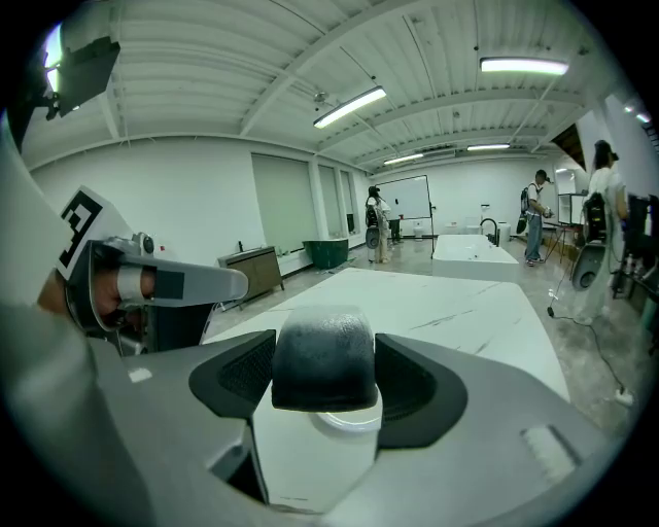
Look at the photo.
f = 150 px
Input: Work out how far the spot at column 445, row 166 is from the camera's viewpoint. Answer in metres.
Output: 3.725
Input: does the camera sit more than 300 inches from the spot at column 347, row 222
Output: No
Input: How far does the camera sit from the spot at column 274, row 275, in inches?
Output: 94.2
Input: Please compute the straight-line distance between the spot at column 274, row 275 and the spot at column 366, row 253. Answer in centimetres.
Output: 250.7
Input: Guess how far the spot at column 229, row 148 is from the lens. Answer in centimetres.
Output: 206.4
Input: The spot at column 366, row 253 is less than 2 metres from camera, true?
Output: No
